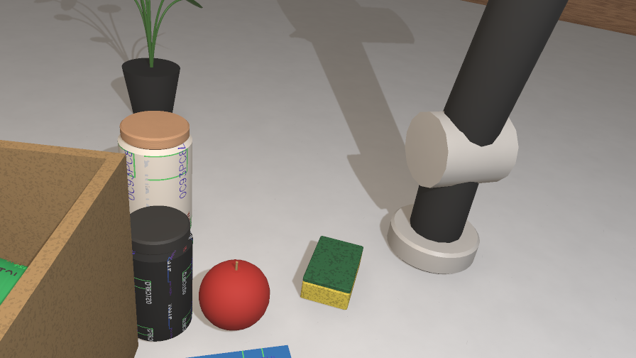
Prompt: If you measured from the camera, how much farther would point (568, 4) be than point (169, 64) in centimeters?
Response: 136.4 centimetres

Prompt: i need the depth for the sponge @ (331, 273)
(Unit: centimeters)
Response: 60.5 centimetres

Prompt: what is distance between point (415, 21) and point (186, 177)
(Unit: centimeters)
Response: 154.2 centimetres

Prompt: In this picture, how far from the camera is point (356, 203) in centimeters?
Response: 80.3 centimetres

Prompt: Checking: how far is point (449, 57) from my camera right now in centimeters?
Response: 159.0 centimetres

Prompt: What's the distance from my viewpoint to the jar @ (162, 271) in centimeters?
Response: 47.7 centimetres

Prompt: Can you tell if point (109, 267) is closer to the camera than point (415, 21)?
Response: Yes

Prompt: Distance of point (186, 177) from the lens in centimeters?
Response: 63.0 centimetres

